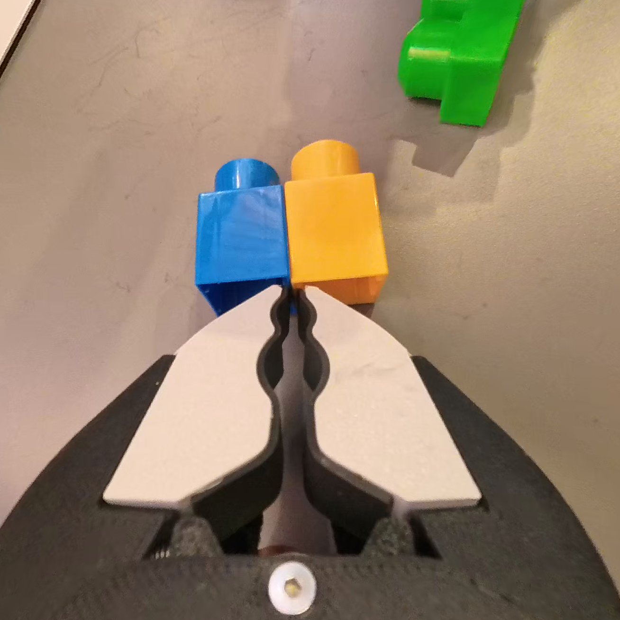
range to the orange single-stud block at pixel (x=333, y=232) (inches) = 5
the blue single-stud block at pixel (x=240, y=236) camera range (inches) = 5
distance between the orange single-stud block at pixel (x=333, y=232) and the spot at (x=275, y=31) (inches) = 5
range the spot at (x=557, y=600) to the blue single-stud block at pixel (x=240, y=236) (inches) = 5
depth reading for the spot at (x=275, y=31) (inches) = 8
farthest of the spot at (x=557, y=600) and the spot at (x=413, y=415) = spot at (x=413, y=415)
